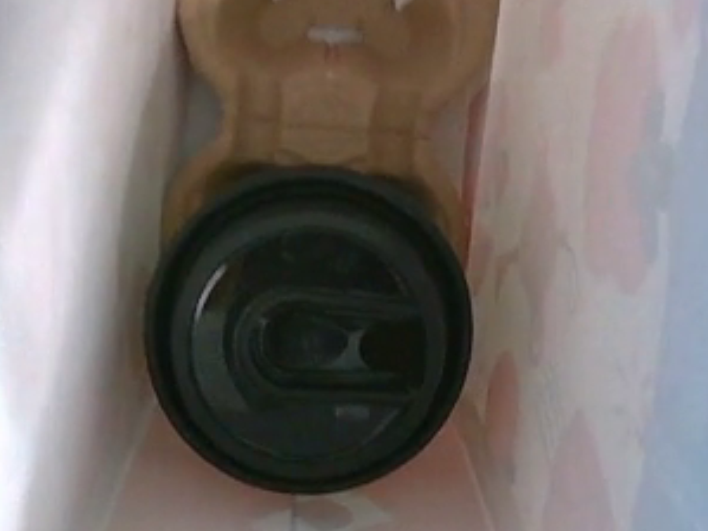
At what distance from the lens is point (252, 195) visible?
0.244 m

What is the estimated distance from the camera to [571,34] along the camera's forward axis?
0.218 metres

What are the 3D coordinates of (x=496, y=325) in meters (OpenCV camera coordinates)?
(0.043, 0.018, 0.282)

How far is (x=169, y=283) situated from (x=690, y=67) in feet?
0.482

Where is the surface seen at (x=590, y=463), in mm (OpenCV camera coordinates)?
(48, 40, 190)

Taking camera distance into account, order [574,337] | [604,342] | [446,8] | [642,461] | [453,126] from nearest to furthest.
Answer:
1. [642,461]
2. [604,342]
3. [574,337]
4. [446,8]
5. [453,126]

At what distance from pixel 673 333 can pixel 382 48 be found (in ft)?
0.668

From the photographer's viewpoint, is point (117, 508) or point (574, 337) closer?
point (574, 337)

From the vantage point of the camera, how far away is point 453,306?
0.246 metres

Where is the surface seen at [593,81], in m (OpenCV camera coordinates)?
(0.053, -0.041, 0.199)

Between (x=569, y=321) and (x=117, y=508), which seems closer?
(x=569, y=321)

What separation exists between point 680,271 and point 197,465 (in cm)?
16.7

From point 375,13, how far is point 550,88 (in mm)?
115

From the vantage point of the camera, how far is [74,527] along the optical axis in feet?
0.714

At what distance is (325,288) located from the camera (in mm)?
242

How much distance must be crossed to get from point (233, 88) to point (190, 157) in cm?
3.7

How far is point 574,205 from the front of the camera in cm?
21.0

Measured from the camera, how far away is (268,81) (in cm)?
31.1

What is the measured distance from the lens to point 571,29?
8.49 inches

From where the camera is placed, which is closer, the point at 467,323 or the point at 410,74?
the point at 467,323

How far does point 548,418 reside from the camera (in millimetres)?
222

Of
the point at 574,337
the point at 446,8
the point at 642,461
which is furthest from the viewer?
the point at 446,8
